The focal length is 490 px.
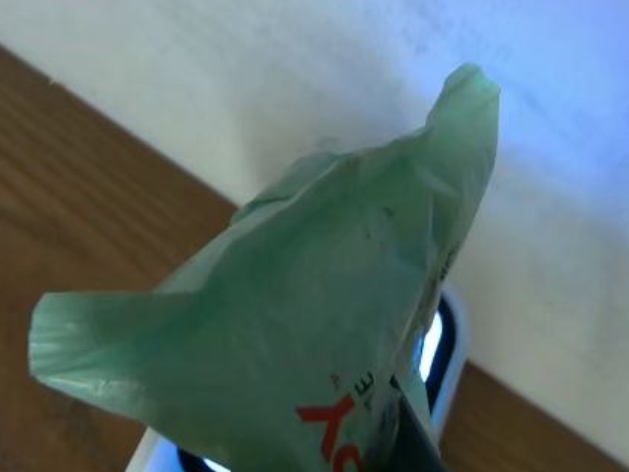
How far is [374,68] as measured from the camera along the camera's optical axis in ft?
0.569

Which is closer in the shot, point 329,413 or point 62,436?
point 329,413

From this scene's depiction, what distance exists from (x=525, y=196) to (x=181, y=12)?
151 millimetres

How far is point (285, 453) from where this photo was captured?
6.8 centimetres

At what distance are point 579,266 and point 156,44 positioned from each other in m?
0.199

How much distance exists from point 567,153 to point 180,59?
0.157 m

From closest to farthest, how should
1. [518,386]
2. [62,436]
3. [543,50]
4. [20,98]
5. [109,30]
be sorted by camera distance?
[543,50] → [62,436] → [109,30] → [20,98] → [518,386]

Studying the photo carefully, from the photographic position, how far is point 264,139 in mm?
221

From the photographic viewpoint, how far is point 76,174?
0.229m

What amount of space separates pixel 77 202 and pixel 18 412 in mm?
91

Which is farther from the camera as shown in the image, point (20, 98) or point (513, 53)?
point (20, 98)

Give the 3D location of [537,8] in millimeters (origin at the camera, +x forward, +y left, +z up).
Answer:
(141, -66, 67)

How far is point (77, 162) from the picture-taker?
0.760 ft

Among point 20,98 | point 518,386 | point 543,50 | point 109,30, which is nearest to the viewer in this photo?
point 543,50

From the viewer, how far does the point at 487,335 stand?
0.842 ft

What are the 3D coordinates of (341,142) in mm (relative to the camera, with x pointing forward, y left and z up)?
(202, -11, 39)

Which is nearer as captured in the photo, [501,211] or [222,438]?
[222,438]

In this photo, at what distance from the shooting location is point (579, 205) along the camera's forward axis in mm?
180

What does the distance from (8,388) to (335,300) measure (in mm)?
156

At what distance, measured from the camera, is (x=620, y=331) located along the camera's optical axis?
0.705 feet

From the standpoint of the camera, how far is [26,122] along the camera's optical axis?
0.755 feet

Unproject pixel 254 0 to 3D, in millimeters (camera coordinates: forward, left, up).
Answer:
(174, 21, 84)

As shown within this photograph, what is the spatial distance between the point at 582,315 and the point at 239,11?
19.4 cm
